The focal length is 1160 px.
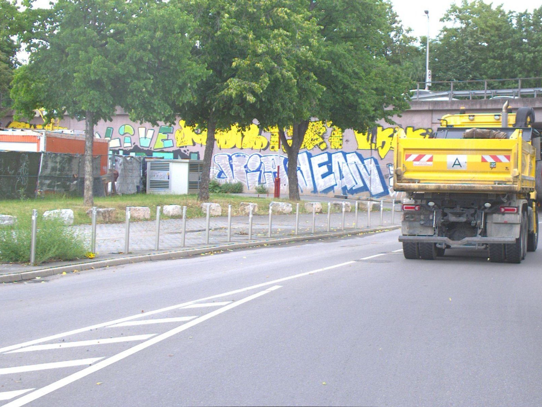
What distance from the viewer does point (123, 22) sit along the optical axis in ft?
115

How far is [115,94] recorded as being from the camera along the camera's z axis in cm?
3492

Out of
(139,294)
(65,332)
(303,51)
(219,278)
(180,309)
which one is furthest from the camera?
(303,51)

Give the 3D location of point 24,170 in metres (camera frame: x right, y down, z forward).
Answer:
(-8.75, -1.18, 41.24)

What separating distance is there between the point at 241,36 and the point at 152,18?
6.14m

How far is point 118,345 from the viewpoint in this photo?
1100 centimetres

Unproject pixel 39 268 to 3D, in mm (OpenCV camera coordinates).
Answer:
(-3705, 1026, 18586)

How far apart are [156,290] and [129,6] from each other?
20617 millimetres

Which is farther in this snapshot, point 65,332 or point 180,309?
point 180,309

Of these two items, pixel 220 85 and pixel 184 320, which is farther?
pixel 220 85

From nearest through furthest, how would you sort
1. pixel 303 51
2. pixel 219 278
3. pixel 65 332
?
pixel 65 332 < pixel 219 278 < pixel 303 51

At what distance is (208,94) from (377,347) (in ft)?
107

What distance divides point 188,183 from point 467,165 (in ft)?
101

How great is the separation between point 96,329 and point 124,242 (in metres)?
14.4

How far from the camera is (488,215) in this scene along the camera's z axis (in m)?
23.2

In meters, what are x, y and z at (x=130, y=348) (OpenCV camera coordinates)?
(-1.30, 1.33, 10.70)

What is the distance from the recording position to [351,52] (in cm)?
4783

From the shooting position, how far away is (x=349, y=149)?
6558 cm

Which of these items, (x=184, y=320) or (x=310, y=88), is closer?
(x=184, y=320)

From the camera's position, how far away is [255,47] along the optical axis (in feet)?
138

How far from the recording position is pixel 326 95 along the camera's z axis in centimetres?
4415

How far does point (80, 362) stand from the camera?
9871mm

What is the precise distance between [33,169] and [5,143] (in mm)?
4635
